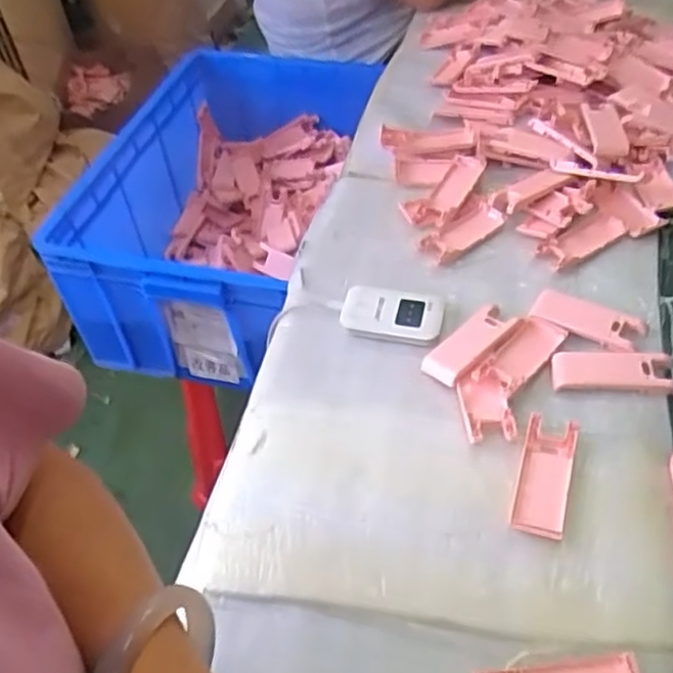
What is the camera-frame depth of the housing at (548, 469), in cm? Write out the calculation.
Edge pixels: (569, 422), (551, 539)
Actual size across the line of sight ≈ 9.2 cm
Size in the image = √((569 − 551)² + (539 − 422)²) = 118 px
Focal length ≈ 720 px
Distance = focal length × actual size / size in the image = 720 × 9.2 / 118 = 56.1 cm
